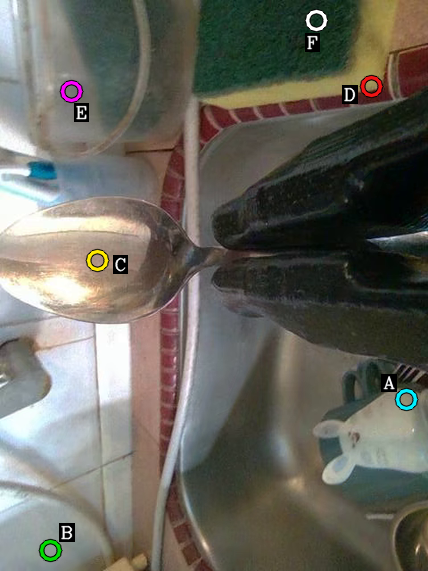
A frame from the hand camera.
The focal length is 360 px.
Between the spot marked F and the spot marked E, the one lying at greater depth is the spot marked E.
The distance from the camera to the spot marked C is 0.114 meters.
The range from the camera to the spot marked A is 0.264 meters.
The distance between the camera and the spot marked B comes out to 0.384 meters.
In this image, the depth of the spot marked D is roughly 0.145 meters.
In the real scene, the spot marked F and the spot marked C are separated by 0.125 meters, point to point.
